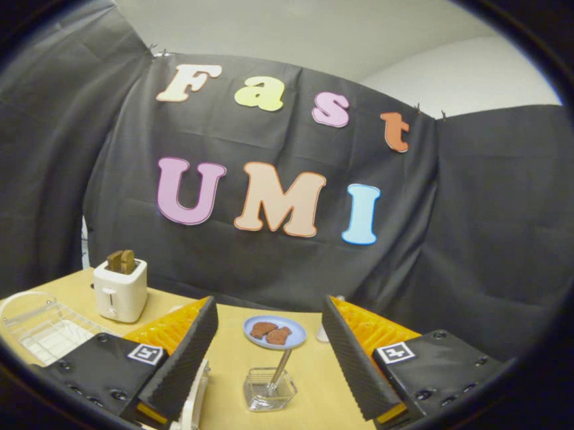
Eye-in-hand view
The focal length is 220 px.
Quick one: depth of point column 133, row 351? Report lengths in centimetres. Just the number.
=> 5.2
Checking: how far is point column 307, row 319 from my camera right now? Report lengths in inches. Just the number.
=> 28.5
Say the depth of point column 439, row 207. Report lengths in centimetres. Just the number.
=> 99.1
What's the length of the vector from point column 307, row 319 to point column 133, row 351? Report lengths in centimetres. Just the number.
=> 78.5
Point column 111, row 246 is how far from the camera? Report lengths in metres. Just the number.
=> 0.772
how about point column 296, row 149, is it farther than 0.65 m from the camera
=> Yes.
